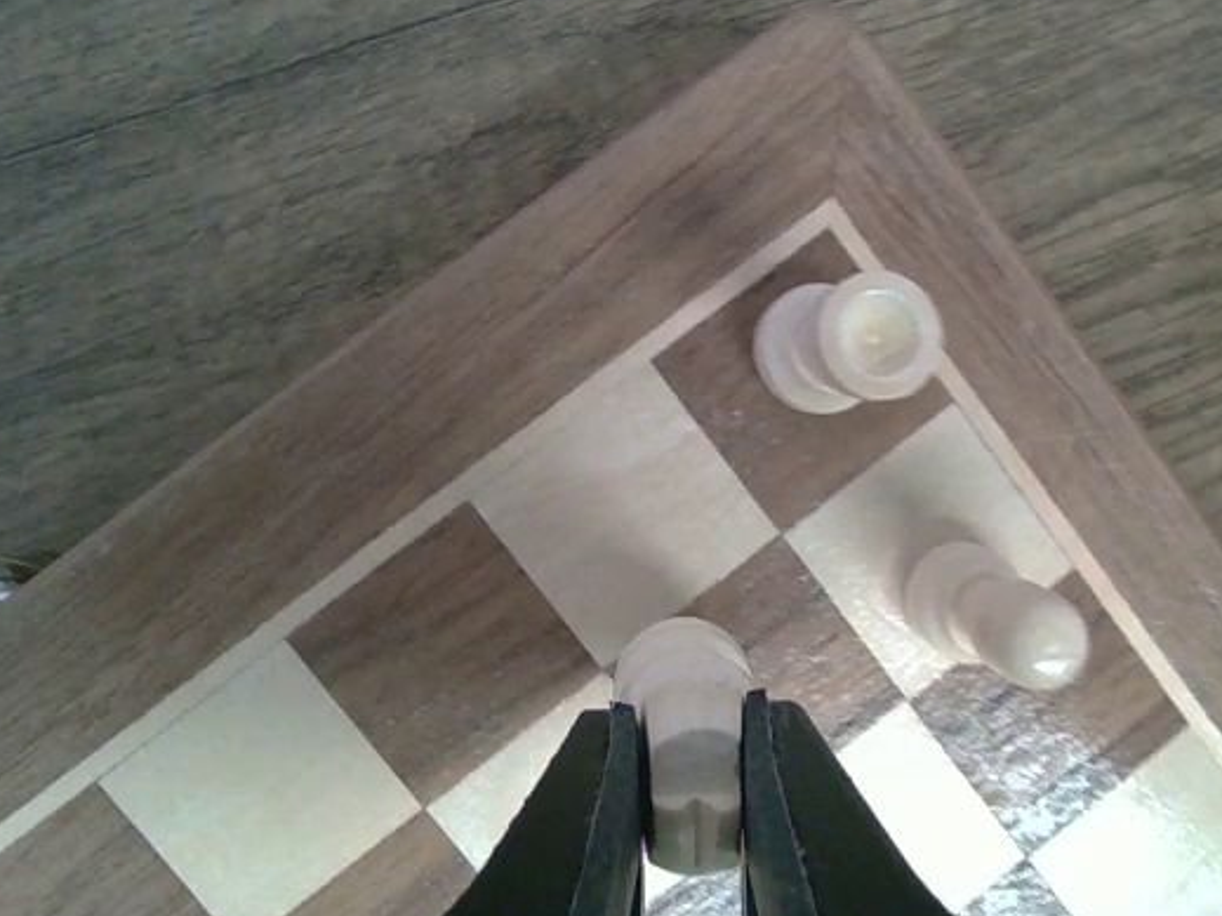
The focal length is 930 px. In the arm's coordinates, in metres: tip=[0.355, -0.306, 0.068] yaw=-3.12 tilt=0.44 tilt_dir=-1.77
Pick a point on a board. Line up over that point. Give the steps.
Board: at (271, 709)
Going straight down, the gripper lands at: (693, 758)
Offset right in the picture: about -0.054 m
Offset up in the picture: about -0.003 m
Picture right, in the arm's axes = (cos(yaw), sin(yaw)) = (cos(-3.12), sin(-3.12)) = (-1.000, -0.022)
Picture up, in the arm's axes = (-sin(yaw), cos(yaw)) = (0.022, -1.000)
Move = offset right * picture right + offset up * picture up = -0.054 * (-1.000, -0.022) + (-0.003) * (0.022, -1.000) = (0.054, 0.004) m
New position = tip + move = (0.355, -0.306) + (0.054, 0.004) = (0.409, -0.302) m
Length of the move = sqrt(0.054^2 + 0.004^2) = 0.054 m
Lined up before the move (within 0.02 m)? 0.054 >= 0.02, so no
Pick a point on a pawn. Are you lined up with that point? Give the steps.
Pawn: at (968, 601)
Going straight down, the gripper lands at: (693, 758)
Offset right in the picture: about 0.036 m
Offset up in the picture: about 0.012 m
Picture right, in the arm's axes = (cos(yaw), sin(yaw)) = (cos(-3.12), sin(-3.12)) = (-1.000, -0.022)
Picture up, in the arm's axes = (-sin(yaw), cos(yaw)) = (0.022, -1.000)
Move = offset right * picture right + offset up * picture up = 0.036 * (-1.000, -0.022) + 0.012 * (0.022, -1.000) = (-0.036, -0.013) m
New position = tip + move = (0.355, -0.306) + (-0.036, -0.013) = (0.319, -0.319) m
Length of the move = sqrt((-0.036)^2 + (-0.013)^2) = 0.038 m
Lined up (within 0.02 m)? 0.038 >= 0.02, so no
